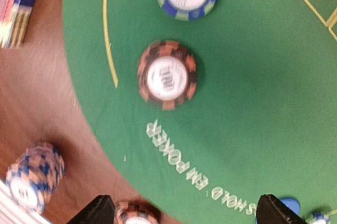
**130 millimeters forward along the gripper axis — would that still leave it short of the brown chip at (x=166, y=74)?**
No

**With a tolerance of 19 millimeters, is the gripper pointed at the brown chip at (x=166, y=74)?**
No

